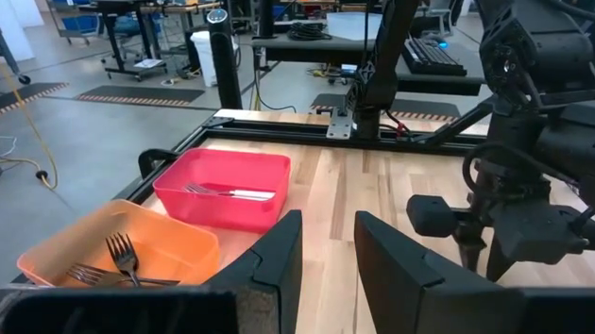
Prompt: Where along the depth axis is pixel column 172, row 57, counting from the camera (mm)? Roughly is fine. Number only.
Response: 4447

Prompt: How much distance separates the camera from pixel column 509, row 92 (mm)? Roughly is fine. Number only.
Response: 277

Prompt: how far away is pixel column 403, row 33 from the camera in this shot
Use mm. Roughly is fine. Number only.
Response: 494

Prompt: If I'm looking through this camera, how far away is pixel column 282, row 264 (mm)? Roughly is fine. Number only.
Response: 66

